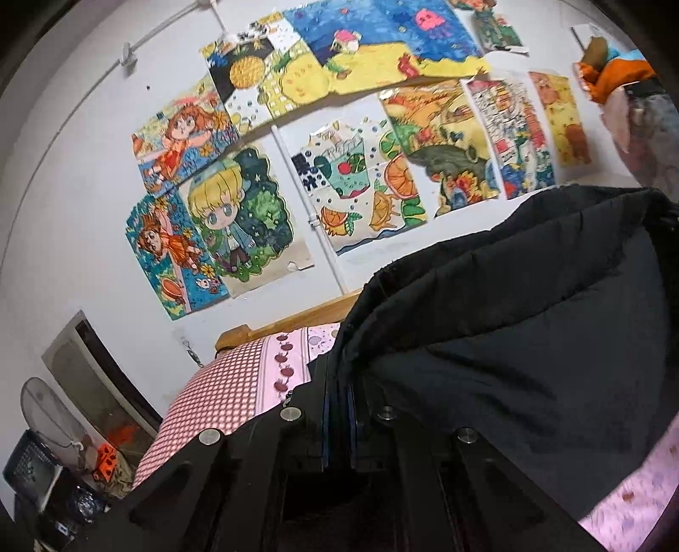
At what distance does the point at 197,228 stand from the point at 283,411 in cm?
68.2

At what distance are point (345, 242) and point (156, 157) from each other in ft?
1.950

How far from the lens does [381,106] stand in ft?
1.688

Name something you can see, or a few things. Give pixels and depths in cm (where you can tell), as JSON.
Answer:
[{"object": "black coat", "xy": [531, 340]}, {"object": "bed", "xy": [221, 395], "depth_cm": 32.0}]

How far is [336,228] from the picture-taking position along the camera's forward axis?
0.639m

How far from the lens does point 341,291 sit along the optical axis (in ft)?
2.327

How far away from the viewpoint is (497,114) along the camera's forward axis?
1.662 feet

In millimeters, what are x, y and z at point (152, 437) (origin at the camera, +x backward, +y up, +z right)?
(-908, -695, -898)

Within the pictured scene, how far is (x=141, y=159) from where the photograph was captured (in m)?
0.519

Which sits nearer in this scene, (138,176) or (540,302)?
(540,302)

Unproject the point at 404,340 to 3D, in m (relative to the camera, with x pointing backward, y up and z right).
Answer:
(-0.125, -0.022, 0.034)

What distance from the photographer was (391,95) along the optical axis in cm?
50.0

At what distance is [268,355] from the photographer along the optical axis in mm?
382

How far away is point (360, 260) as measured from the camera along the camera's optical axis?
675 millimetres

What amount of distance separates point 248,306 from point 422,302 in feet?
2.136

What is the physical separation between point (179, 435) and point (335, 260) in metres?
0.533

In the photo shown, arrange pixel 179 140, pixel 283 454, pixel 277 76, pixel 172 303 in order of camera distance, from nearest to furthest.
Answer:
pixel 283 454 → pixel 277 76 → pixel 179 140 → pixel 172 303

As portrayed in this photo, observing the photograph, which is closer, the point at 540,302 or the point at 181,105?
the point at 540,302
